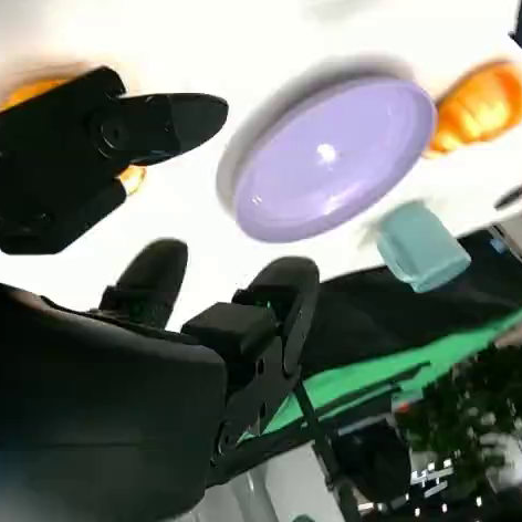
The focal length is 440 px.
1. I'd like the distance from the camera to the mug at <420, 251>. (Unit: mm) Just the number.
522
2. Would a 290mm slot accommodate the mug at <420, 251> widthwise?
yes
